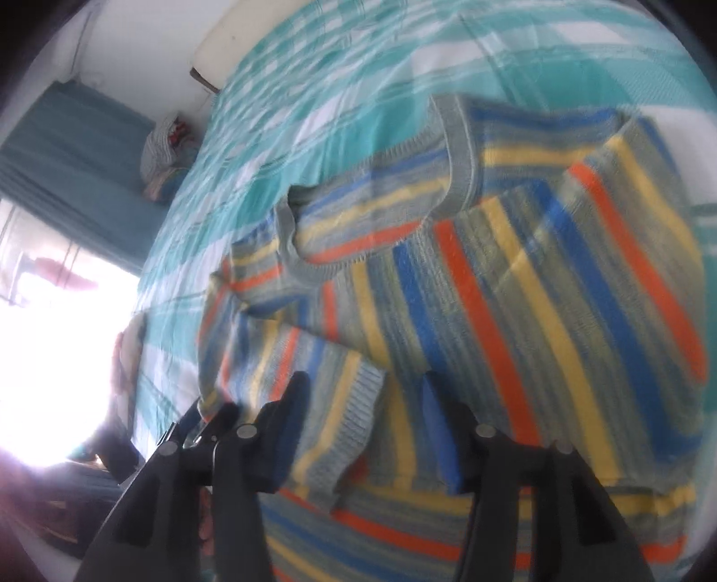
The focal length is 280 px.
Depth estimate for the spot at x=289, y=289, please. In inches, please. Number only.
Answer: 7.8
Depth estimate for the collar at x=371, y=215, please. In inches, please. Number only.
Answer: 6.5
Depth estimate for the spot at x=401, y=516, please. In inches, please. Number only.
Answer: 4.0
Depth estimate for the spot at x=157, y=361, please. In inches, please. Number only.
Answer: 16.4
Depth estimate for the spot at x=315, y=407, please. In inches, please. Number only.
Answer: 5.9
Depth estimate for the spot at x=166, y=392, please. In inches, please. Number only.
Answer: 13.7
